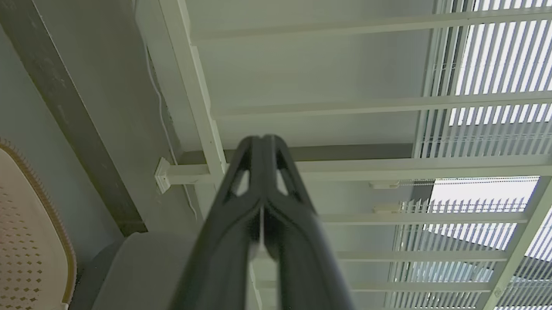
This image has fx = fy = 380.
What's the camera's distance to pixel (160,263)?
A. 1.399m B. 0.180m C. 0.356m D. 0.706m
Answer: D.
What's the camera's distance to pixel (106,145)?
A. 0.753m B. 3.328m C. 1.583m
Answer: A.
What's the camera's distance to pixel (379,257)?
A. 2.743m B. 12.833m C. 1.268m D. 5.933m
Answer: C.
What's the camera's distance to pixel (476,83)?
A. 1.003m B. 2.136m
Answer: A.
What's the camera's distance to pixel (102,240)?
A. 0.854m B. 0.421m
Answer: A.
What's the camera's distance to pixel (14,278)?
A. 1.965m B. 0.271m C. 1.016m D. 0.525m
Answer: D.
